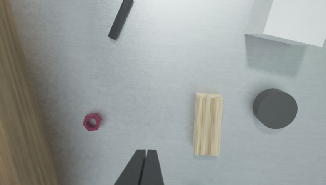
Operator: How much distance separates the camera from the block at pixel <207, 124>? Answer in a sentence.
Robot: Its depth is about 229 mm.
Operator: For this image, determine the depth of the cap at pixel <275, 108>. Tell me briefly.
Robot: 226 mm or so.
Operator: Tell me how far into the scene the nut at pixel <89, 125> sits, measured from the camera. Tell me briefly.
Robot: 247 mm, roughly.
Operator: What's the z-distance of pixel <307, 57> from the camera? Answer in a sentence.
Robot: I'd say 229 mm.
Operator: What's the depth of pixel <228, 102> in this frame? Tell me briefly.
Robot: 242 mm, roughly.
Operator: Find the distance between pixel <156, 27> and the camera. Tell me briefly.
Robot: Depth: 227 mm.
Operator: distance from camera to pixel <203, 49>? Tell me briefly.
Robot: Roughly 230 mm.
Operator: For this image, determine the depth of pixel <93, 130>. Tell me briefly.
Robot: 244 mm.
